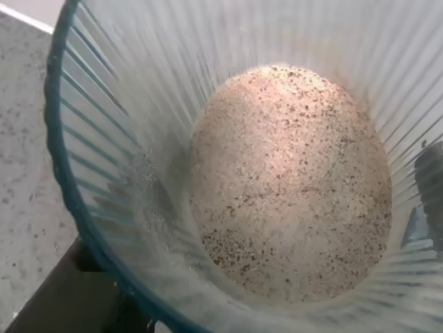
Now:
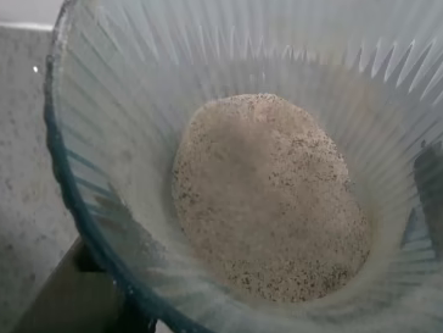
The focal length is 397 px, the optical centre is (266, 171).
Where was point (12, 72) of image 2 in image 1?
out of view
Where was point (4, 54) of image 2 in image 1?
out of view
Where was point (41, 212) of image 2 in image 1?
out of view
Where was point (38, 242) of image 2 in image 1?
out of view
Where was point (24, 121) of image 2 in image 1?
out of view
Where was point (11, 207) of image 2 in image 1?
out of view
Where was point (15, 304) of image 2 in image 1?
out of view
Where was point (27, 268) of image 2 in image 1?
out of view
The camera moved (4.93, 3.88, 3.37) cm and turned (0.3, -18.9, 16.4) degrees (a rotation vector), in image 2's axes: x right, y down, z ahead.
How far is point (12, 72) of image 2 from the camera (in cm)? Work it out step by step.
Same point in image 1: out of view, so can't triangulate
Estimated depth ≈ 28.8 cm
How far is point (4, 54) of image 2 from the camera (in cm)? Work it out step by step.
Same point in image 1: out of view, so can't triangulate
Estimated depth ≈ 29.5 cm
